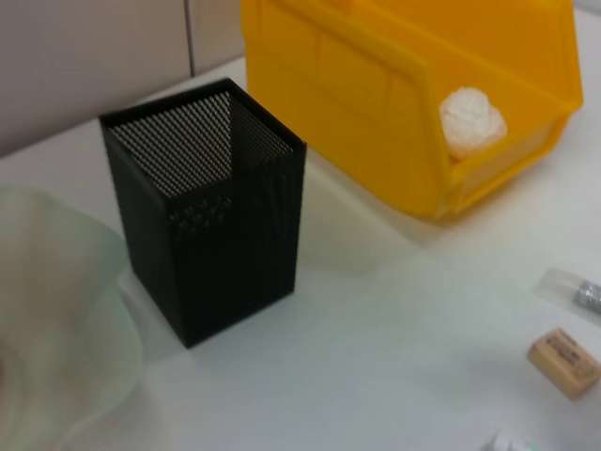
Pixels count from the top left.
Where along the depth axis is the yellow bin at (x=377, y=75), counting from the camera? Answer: 13.0 in from the camera.
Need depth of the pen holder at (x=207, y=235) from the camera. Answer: 10.1 in, roughly.
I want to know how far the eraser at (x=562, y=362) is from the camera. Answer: The depth is 11.6 in.
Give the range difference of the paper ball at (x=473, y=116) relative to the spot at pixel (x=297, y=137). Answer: That's about 5.2 in.
